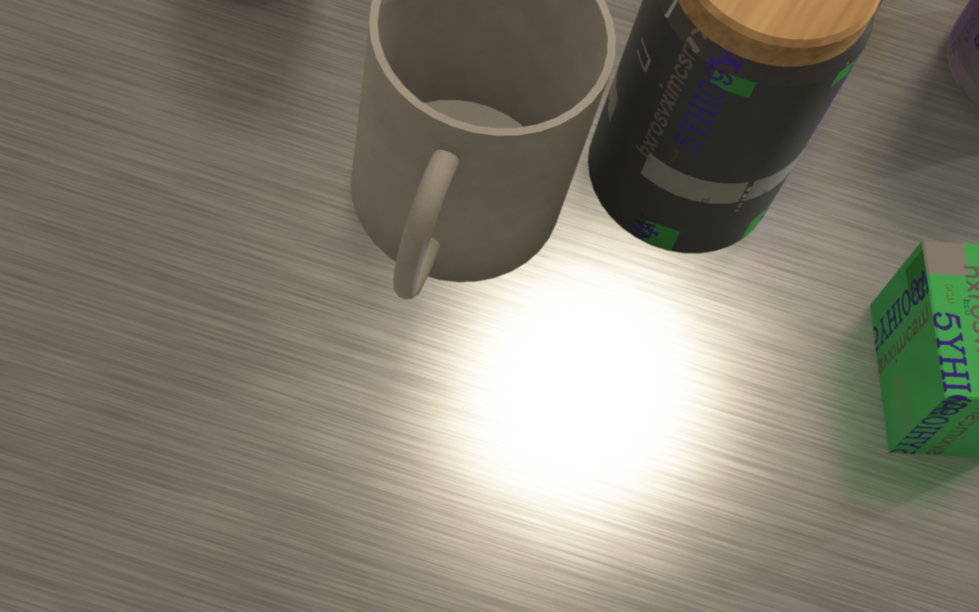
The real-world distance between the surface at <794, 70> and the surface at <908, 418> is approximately 15.6 centimetres.
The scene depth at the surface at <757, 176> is 60.1 centimetres.
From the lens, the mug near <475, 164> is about 55.7 centimetres away.
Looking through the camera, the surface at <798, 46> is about 52.8 centimetres away.
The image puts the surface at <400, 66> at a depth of 63.2 centimetres.
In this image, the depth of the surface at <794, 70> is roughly 54.2 centimetres.
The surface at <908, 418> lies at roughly 61.3 centimetres from the camera.
